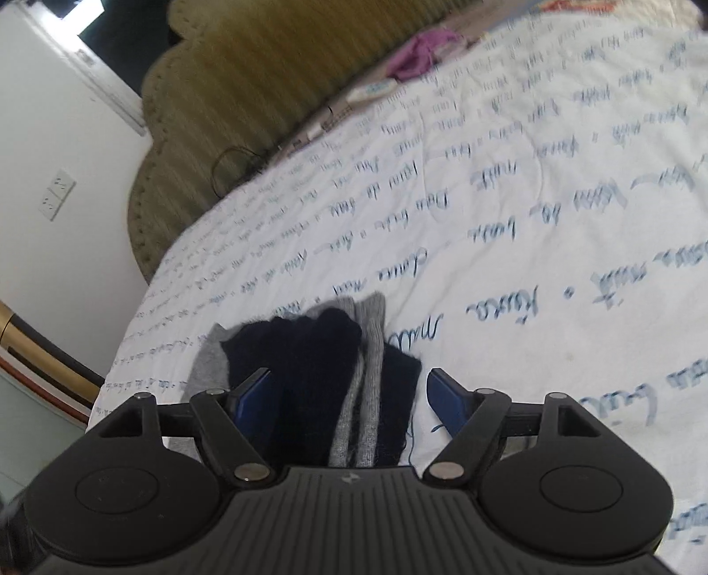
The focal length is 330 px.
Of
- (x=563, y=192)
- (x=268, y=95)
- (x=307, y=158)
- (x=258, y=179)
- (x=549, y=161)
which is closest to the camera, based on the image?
(x=563, y=192)

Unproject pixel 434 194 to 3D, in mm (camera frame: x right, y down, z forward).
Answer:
(72, -84, 283)

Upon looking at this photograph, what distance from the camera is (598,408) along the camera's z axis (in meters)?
0.110

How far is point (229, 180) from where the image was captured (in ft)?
3.347

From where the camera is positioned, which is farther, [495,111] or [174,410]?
[495,111]

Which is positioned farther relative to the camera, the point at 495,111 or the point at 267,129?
the point at 267,129

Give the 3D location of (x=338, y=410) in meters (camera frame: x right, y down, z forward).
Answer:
(-0.010, 0.075, 0.191)

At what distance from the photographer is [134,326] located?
687 mm

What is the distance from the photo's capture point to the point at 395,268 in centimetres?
25.9

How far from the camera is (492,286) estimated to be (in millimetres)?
187

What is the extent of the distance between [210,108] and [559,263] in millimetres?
1109

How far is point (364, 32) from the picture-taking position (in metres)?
1.042

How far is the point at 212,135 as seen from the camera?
941 millimetres

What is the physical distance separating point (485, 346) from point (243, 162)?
1.066 metres

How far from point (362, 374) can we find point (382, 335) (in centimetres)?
3.1

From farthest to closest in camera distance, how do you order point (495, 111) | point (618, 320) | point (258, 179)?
point (258, 179) → point (495, 111) → point (618, 320)

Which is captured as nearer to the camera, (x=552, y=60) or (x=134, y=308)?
(x=552, y=60)

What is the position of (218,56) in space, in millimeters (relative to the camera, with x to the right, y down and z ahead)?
(-452, -782, 842)

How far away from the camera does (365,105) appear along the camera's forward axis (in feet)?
2.412

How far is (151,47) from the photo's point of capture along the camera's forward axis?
2.592 feet

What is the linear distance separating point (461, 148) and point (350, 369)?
0.239 metres

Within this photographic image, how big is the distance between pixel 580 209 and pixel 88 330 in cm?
137.3

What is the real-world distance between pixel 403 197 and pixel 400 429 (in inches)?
8.69
